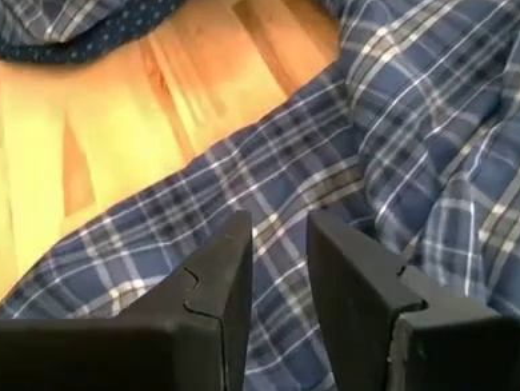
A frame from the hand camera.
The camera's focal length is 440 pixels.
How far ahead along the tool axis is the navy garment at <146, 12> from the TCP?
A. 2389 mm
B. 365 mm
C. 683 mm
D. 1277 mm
B. 365 mm
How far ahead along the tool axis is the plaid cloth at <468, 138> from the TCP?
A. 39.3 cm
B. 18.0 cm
B. 18.0 cm
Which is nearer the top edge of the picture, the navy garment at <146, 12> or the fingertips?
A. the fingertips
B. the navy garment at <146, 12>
B. the navy garment at <146, 12>
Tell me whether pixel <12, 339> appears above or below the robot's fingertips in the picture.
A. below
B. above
A. below
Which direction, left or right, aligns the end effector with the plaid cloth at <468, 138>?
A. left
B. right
B. right
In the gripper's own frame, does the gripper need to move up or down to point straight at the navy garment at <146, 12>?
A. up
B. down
A. up
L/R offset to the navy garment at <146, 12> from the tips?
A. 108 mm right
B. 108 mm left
B. 108 mm left
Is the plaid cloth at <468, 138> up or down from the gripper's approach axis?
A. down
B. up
A. down
